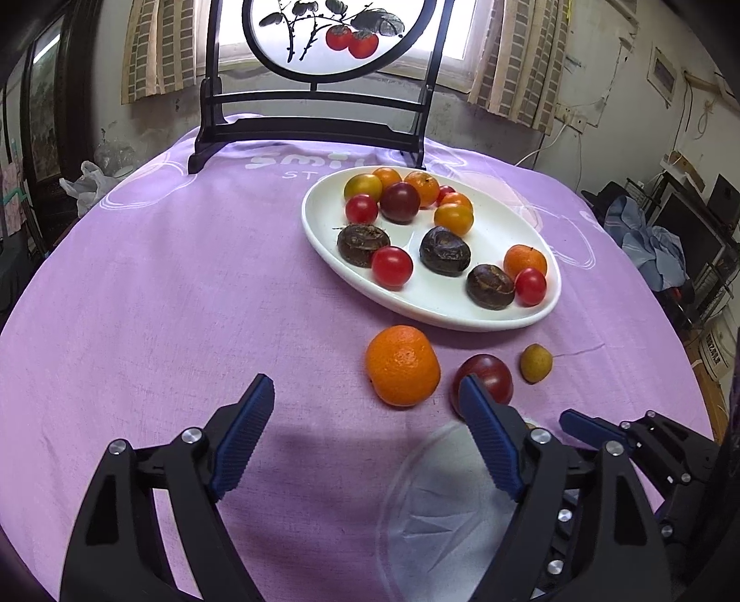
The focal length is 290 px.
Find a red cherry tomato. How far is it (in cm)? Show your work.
Location: (391, 266)
Edges: (371, 267), (412, 267)
Span in pixels = 412 - 371 = 41 px
Real span ≈ 3.0 cm
Depth = focal length · real span / span in pixels = 290 · 3.0 / 41 = 21.2 cm
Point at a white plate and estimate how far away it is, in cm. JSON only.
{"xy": [435, 299], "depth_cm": 21.5}
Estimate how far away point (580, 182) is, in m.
0.959
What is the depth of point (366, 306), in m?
0.208
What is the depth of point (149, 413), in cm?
12.5
